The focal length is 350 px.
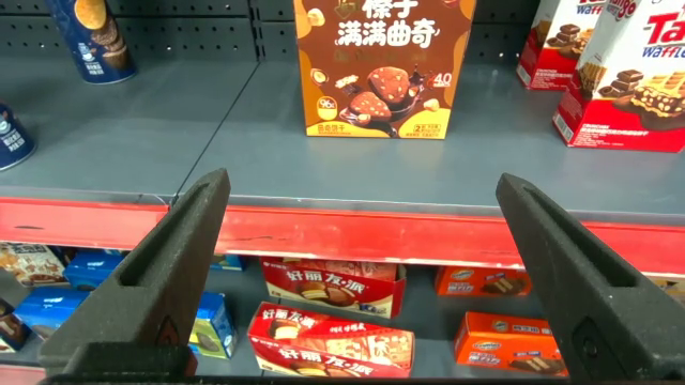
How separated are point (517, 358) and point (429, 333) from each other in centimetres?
14.6

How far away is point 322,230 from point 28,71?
52.5cm

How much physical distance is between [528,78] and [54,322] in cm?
76.4

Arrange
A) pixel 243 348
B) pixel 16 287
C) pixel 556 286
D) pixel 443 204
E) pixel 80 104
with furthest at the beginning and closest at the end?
pixel 16 287, pixel 243 348, pixel 80 104, pixel 443 204, pixel 556 286

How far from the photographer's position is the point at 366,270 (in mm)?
595

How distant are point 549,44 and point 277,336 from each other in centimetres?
52.3

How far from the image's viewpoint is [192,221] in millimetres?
97

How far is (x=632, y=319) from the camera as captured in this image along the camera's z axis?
0.227 ft

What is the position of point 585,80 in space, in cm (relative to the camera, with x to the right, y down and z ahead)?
(21.6, -9.8, 30.7)

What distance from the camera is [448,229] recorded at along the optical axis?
0.27 meters

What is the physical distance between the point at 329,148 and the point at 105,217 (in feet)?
0.67

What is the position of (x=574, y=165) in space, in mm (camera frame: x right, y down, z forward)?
(207, -24, 310)

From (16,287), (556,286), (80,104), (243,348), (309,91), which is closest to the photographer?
(556,286)

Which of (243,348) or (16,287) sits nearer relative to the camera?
(243,348)

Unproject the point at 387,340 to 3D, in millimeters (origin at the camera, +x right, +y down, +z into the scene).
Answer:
(67, 217, 508)

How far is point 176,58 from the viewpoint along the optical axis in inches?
20.79

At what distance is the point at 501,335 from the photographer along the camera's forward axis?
0.53 metres

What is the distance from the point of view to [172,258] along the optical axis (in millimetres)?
84

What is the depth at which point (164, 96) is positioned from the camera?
0.43 m

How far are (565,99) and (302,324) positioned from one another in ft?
1.47

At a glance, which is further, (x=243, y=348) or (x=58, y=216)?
(x=243, y=348)

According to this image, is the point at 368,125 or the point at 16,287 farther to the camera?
the point at 16,287

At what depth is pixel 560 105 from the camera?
13.71 inches
